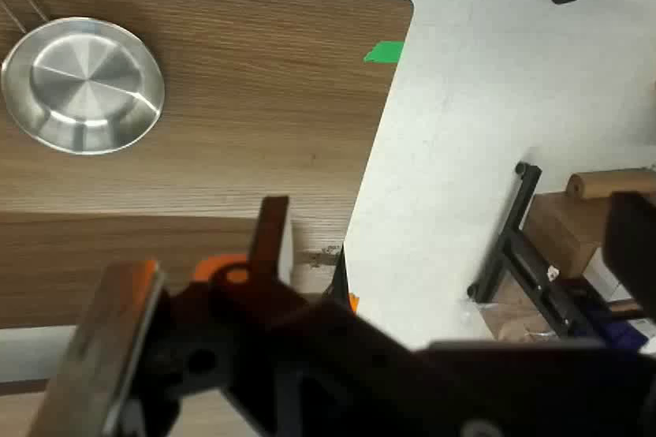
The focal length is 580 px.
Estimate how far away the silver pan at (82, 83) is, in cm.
55.1
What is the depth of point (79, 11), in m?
0.51
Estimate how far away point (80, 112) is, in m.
0.55
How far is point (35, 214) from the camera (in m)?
0.59
